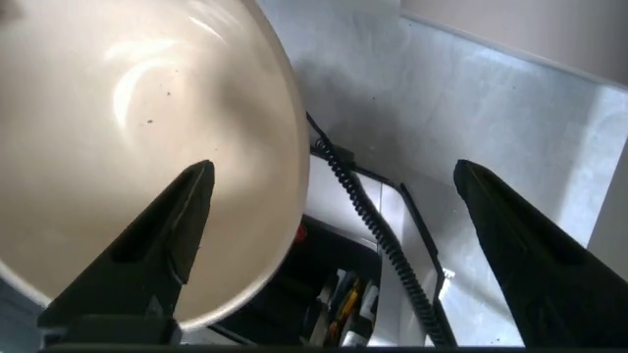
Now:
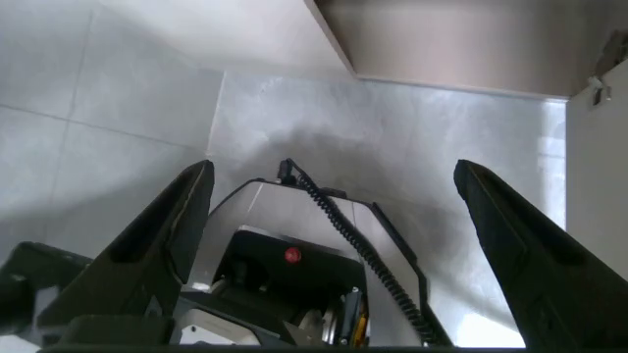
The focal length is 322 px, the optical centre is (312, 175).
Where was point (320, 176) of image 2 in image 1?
[326, 126]
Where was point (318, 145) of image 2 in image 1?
[327, 88]
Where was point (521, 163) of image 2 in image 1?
[553, 151]
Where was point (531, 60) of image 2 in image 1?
[618, 35]
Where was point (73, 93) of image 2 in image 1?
out of view
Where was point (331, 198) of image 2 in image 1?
[354, 173]
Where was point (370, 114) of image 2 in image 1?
[397, 61]
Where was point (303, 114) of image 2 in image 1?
[314, 44]
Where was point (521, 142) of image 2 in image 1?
[560, 128]
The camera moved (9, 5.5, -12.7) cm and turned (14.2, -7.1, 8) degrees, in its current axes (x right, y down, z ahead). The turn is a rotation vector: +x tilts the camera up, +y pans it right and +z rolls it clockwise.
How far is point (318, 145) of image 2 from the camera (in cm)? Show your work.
Same point in image 1: (327, 88)
Lens distortion: small
Corrected for the turn = (327, 88) rotated by (-14.2, 7.1, -8) degrees = (360, 165)
Shift in x = 360 − 318 = 42 px
Pixels from centre = 360 − 312 = 48 px
Depth = (focal length × move right − pixels from centre × move ahead) ÷ shift = (322 × 9 − 48 × (-12.7)) ÷ 42 = (2898 − (-609.6)) ÷ 42 = 3507.6 ÷ 42 = 83.5 cm
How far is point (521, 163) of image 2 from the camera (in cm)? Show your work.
Same point in image 1: (553, 151)
Lens distortion: small
Corrected for the turn = (553, 151) rotated by (-14.2, 7.1, -8) degrees = (621, 193)
Shift in x = 621 − 521 = 100 px
Pixels from centre = 621 − 312 = 309 px
Depth = (focal length × move right − pixels from centre × move ahead) ÷ shift = (322 × 9 − 309 × (-12.7)) ÷ 100 = (2898 − (-3924.3)) ÷ 100 = 6822.3 ÷ 100 = 68.2 cm
